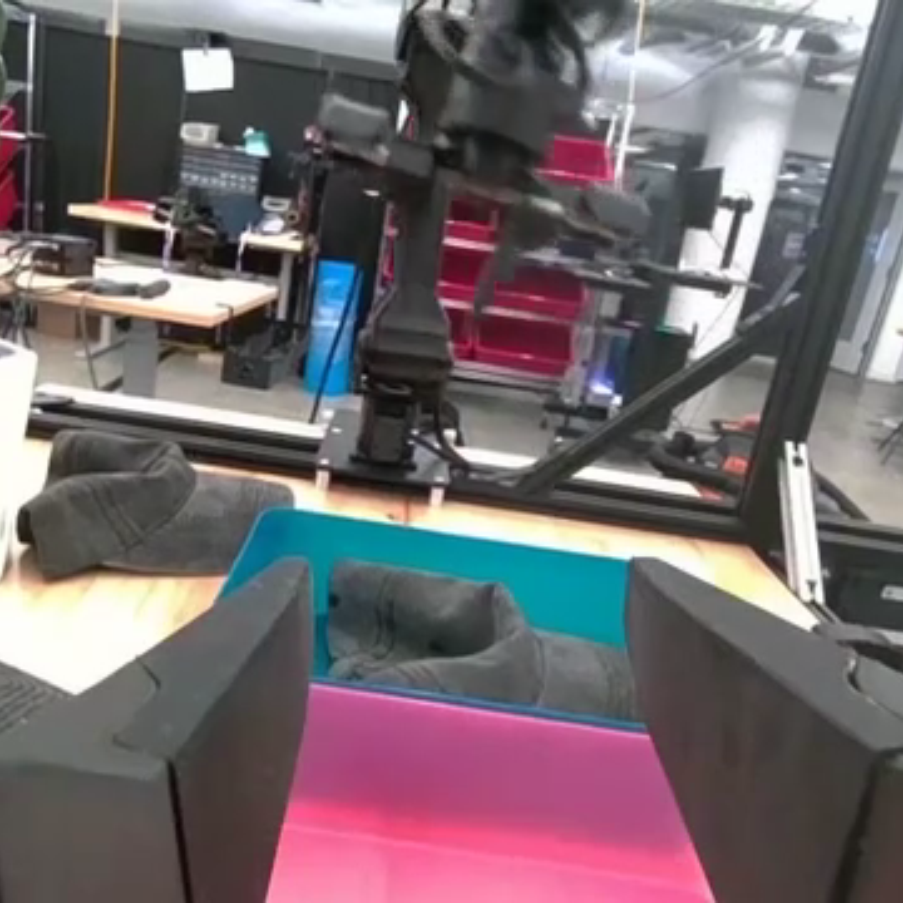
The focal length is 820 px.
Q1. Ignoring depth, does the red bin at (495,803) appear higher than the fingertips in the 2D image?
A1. no

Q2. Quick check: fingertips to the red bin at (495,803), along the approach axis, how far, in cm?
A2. 18.8

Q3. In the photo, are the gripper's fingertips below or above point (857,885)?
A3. above

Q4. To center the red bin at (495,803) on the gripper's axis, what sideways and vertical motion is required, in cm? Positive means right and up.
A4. [3.1, -20.9]

